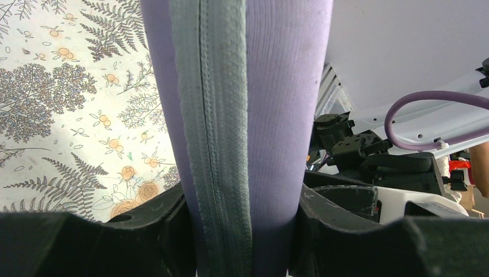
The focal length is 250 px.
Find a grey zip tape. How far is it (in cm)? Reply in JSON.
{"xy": [207, 20], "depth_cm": 5.6}
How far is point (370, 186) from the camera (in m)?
0.195
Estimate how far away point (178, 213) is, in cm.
8.2
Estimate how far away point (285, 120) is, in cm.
6.8
